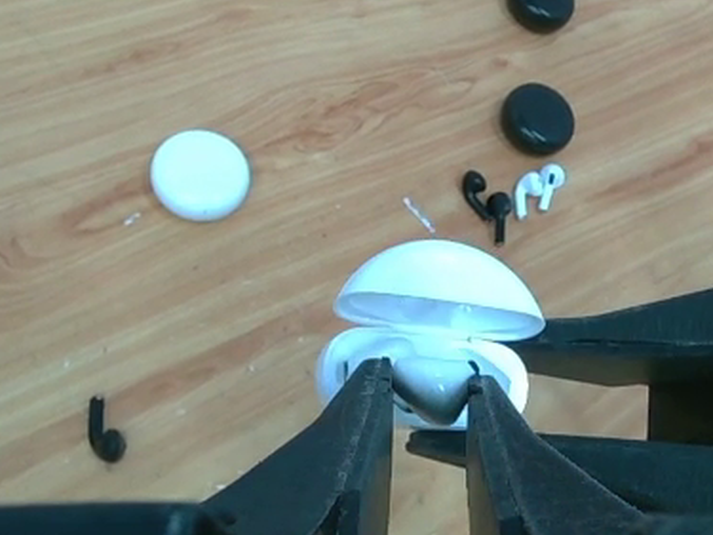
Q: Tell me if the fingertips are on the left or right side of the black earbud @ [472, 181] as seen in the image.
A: left
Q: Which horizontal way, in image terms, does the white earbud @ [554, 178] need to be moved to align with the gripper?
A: left
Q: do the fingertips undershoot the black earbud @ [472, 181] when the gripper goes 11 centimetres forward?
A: Yep
